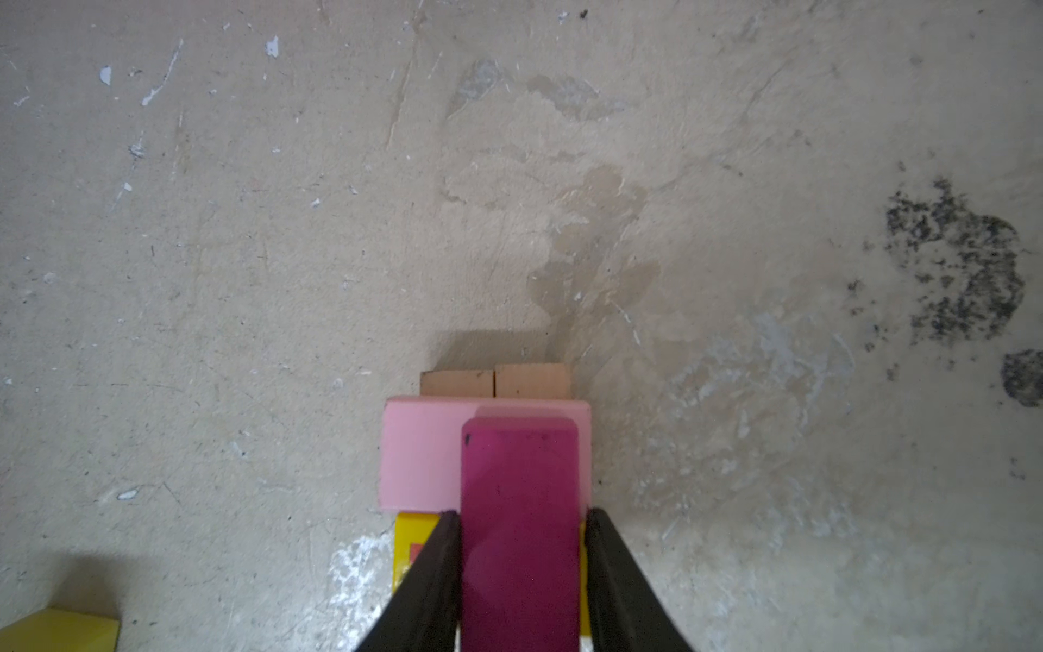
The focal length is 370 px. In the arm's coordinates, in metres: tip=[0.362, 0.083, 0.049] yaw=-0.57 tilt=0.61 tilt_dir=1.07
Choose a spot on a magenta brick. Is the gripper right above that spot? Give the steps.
Magenta brick: at (519, 542)
Spot straight below the gripper: (516, 533)
Gap right in the image ≈ 0.001 m
Gap up in the image ≈ 0.002 m
Image right, in the arm's axes = (cos(yaw), sin(yaw)) = (cos(-0.57), sin(-0.57)) = (0.842, -0.540)
Image up, in the arm's axes = (-sin(yaw), cos(yaw)) = (0.540, 0.842)
Move = gap right × image right + gap up × image up = 0.001 × (0.842, -0.540) + 0.002 × (0.540, 0.842) = (0.002, 0.001) m
New position = tip + move = (0.362, 0.083) + (0.002, 0.001) = (0.364, 0.084) m
Length of the move = √(0.002² + 0.001²) = 0.002 m
Lined up (within 0.02 m)? 0.002 < 0.02, so yes
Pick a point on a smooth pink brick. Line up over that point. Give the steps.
Smooth pink brick: at (420, 457)
Spot straight below the gripper: (516, 533)
Gap right in the image ≈ -0.028 m
Gap up in the image ≈ 0.016 m
Image right, in the arm's axes = (cos(yaw), sin(yaw)) = (cos(-0.57), sin(-0.57)) = (0.842, -0.540)
Image up, in the arm's axes = (-sin(yaw), cos(yaw)) = (0.540, 0.842)
Move = gap right × image right + gap up × image up = -0.028 × (0.842, -0.540) + 0.016 × (0.540, 0.842) = (-0.015, 0.029) m
New position = tip + move = (0.362, 0.083) + (-0.015, 0.029) = (0.347, 0.112) m
Length of the move = √((-0.015)² + 0.029²) = 0.033 m
Lined up to begin with (within 0.02 m)? 0.033 ≥ 0.02, so no
